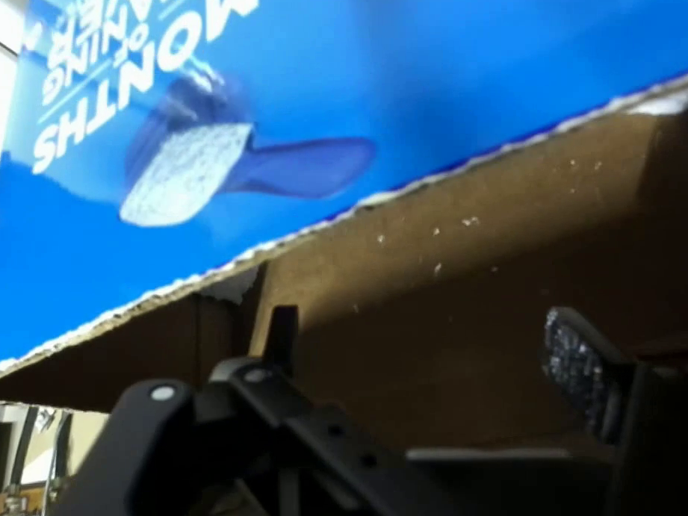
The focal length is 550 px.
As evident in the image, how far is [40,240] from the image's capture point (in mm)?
180

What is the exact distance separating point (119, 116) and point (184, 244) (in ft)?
0.226

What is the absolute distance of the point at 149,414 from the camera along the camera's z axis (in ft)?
0.335

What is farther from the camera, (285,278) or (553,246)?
(285,278)

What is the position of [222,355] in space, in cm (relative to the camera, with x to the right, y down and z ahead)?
(-7.5, 6.0, 33.6)

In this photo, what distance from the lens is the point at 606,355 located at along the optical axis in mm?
135

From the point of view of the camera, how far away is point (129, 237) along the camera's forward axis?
0.147 m

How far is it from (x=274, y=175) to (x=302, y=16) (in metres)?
0.044

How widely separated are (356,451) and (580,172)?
21.4cm

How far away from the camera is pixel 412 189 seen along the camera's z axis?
0.101 meters

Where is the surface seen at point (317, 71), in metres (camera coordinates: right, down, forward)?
(-0.006, -0.043, 0.126)

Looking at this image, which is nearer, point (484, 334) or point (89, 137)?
point (89, 137)

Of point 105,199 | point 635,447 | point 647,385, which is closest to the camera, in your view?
point 635,447

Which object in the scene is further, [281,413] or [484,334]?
[484,334]

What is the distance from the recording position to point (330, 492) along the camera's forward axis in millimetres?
85

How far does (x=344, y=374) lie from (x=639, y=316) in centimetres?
14.9

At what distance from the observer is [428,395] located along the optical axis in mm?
272

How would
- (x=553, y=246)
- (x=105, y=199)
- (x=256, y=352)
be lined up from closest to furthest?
(x=105, y=199)
(x=553, y=246)
(x=256, y=352)

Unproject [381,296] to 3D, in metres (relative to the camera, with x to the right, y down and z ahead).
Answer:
(0.021, 0.022, 0.307)

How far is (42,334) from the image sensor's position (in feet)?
0.513

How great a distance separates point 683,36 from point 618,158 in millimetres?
181

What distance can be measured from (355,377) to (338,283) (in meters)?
0.058

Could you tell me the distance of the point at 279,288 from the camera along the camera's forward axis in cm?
35.5
